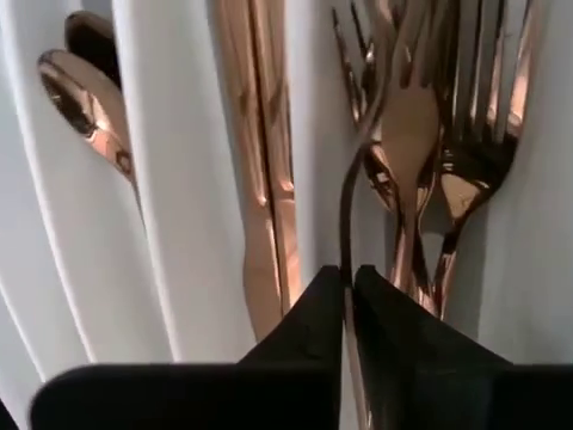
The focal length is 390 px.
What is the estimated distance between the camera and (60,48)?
0.145m

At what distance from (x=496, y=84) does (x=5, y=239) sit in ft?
0.727

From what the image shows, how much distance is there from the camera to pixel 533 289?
10.8 centimetres

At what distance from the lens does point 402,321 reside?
0.071m

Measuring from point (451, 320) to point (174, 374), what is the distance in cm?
11.1

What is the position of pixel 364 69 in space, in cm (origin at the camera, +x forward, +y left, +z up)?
(10.2, -2.1, 3.9)

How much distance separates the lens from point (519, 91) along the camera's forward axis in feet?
0.308

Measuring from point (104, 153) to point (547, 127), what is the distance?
0.147m

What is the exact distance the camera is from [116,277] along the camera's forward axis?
17.8 centimetres

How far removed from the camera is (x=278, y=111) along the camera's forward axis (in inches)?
4.78

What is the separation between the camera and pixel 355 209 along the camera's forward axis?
0.373 feet

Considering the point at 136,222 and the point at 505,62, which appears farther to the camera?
the point at 136,222

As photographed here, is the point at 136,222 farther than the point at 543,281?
Yes

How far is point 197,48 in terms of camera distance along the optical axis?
0.123m

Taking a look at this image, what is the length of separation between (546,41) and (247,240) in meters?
0.106

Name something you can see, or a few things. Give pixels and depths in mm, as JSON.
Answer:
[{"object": "copper fork", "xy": [365, 114], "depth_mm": 105}]

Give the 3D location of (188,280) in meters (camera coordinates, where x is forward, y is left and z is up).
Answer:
(0.141, 0.035, -0.024)
